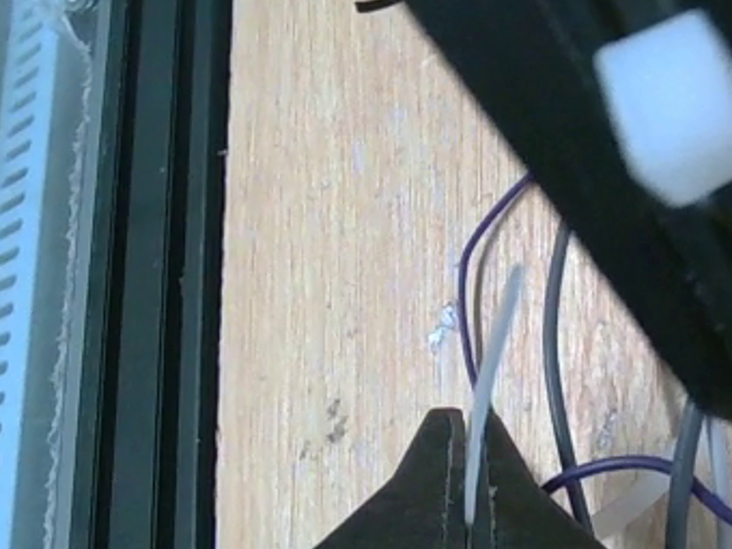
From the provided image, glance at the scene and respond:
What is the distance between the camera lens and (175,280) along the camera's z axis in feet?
0.897

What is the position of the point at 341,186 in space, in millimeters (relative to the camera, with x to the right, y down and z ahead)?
(-6, -23, 233)

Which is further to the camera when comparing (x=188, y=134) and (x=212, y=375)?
(x=188, y=134)

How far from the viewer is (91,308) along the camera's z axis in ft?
0.951

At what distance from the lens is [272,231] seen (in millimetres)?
247

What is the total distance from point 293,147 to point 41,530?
14.2 centimetres

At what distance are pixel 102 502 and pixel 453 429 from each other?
166 millimetres

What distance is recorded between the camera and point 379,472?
0.650ft

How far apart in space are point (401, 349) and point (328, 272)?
35 millimetres

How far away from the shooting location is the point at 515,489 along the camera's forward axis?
0.330 feet

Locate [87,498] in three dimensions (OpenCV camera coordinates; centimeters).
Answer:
(-8.3, 6.8, 26.6)

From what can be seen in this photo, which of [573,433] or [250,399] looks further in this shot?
[250,399]

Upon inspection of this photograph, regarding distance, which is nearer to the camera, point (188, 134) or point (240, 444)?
point (240, 444)

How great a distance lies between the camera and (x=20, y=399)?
30.2cm

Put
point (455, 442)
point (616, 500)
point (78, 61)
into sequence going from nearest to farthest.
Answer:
point (455, 442) → point (616, 500) → point (78, 61)

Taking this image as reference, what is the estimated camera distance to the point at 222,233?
10.46 inches

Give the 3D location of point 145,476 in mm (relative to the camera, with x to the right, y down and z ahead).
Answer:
(-63, 59, 252)

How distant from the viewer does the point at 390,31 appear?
238 millimetres

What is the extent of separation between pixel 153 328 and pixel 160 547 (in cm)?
6.5

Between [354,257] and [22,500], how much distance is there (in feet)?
0.477

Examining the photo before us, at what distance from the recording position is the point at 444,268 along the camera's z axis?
0.664ft

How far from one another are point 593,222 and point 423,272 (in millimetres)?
154

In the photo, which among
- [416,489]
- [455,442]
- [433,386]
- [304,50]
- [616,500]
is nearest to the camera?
[416,489]
